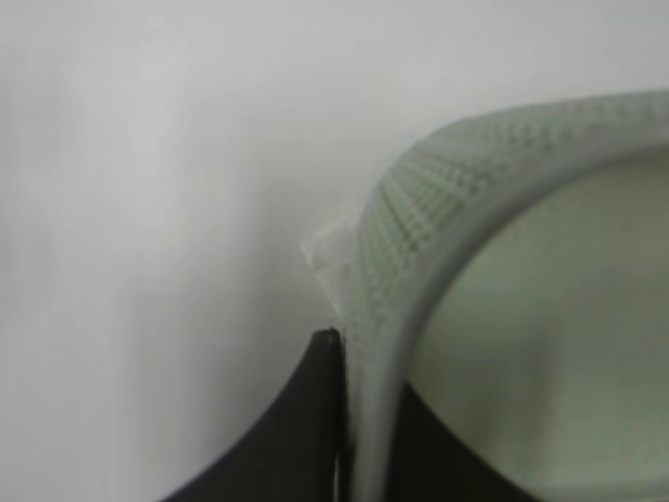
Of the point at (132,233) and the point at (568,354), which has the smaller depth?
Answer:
The point at (568,354)
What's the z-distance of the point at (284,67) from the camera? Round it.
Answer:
Approx. 8 in
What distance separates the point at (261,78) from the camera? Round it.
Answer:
Approx. 8 in
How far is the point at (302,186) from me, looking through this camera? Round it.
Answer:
Approx. 8 in
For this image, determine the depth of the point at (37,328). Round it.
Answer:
Approx. 8 in
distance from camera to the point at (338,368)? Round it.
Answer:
Approx. 4 in
